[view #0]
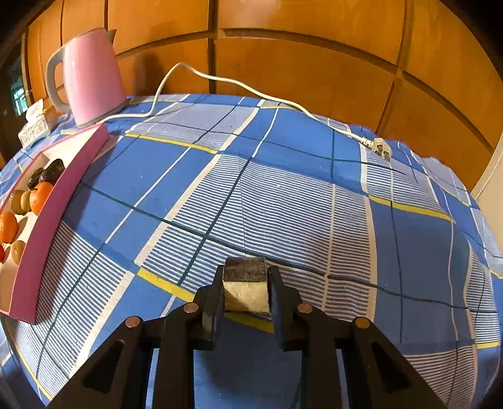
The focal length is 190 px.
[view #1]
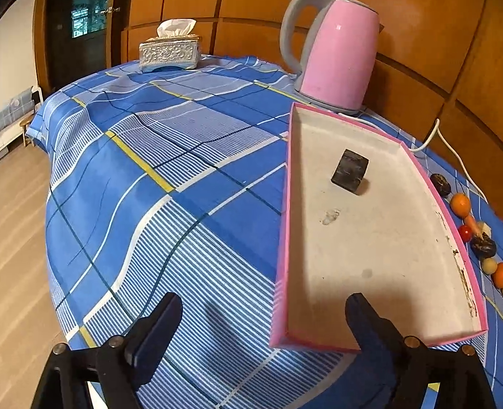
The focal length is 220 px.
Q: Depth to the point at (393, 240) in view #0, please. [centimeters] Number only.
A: 15.0
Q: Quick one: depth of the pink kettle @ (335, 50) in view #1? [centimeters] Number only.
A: 30.9
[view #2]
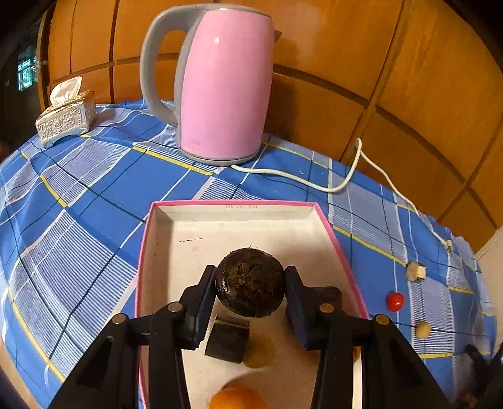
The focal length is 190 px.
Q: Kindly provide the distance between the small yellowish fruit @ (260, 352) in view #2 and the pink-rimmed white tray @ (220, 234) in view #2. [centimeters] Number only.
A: 12.4
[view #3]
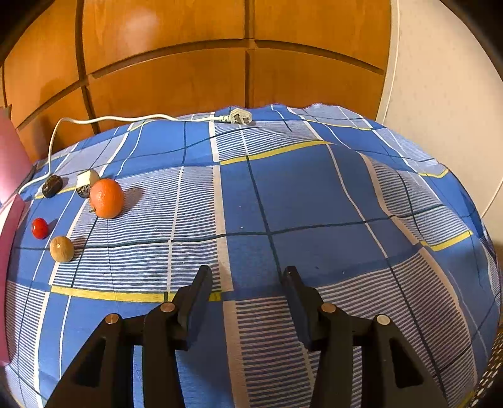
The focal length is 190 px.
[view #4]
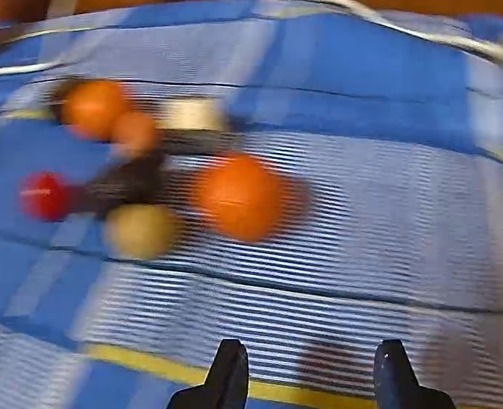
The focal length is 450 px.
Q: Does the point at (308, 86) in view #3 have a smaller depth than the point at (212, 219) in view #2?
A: no
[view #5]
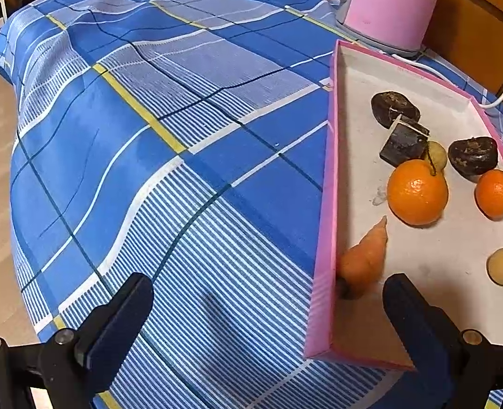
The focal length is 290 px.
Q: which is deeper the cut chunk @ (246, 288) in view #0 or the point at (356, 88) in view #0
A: point at (356, 88) in view #0
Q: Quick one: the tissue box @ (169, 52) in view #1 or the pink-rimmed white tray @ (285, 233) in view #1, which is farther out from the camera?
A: tissue box
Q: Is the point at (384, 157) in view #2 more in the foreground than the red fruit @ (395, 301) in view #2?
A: no
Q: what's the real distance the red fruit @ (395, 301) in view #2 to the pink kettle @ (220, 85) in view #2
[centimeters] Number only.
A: 34.6
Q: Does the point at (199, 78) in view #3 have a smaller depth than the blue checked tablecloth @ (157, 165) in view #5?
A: no
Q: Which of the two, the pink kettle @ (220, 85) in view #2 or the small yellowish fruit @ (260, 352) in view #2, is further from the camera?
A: pink kettle
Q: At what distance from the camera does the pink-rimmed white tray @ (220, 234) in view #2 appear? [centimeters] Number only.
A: 20.4
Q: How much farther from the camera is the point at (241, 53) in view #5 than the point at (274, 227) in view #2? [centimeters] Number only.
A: 5.7
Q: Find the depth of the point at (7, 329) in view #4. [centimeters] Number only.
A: 18.0
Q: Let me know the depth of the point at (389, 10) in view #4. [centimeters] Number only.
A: 41.6
